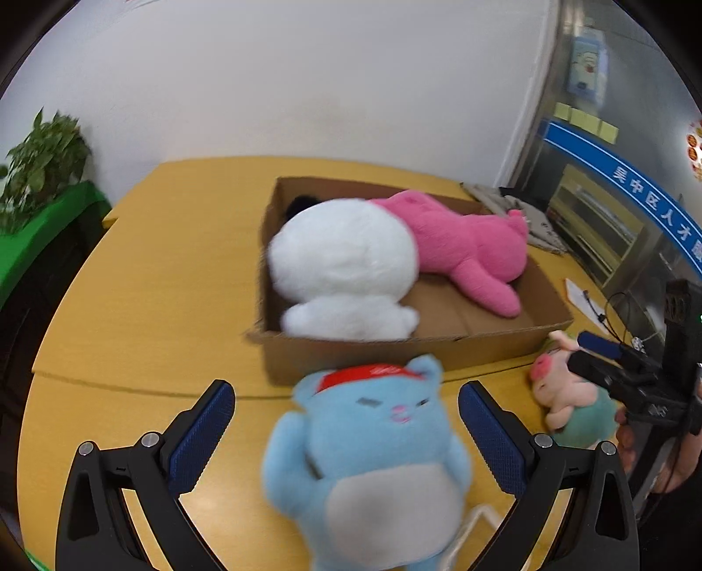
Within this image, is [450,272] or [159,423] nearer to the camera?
[159,423]

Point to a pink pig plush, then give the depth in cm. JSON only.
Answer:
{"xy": [566, 400], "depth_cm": 23.4}

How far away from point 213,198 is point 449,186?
78.0 centimetres

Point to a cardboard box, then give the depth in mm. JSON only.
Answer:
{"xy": [483, 347], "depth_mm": 286}

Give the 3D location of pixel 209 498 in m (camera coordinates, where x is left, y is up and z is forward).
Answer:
(0.122, -0.172, 0.167)

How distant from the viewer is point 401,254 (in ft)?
0.891

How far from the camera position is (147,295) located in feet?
0.994

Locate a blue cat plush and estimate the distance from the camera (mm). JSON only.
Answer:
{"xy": [373, 457], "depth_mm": 151}

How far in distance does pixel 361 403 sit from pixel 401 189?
429mm

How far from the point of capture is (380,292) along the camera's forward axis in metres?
0.266

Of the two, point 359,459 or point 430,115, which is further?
point 430,115

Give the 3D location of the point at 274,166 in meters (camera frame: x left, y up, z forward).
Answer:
(0.214, 0.395, 0.700)

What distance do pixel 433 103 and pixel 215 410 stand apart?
100.8 cm

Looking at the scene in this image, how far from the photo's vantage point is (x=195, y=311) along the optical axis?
0.304 m

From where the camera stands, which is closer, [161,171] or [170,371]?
[170,371]

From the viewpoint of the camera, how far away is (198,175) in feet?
1.991

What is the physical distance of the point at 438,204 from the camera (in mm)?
387

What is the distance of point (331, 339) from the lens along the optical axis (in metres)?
0.213

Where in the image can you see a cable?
[588, 299]

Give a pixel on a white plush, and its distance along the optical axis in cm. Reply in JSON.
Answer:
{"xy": [342, 277], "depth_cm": 24.8}

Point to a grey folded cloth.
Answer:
(527, 215)

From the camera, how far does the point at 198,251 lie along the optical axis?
0.385 metres

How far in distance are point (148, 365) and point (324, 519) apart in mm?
246
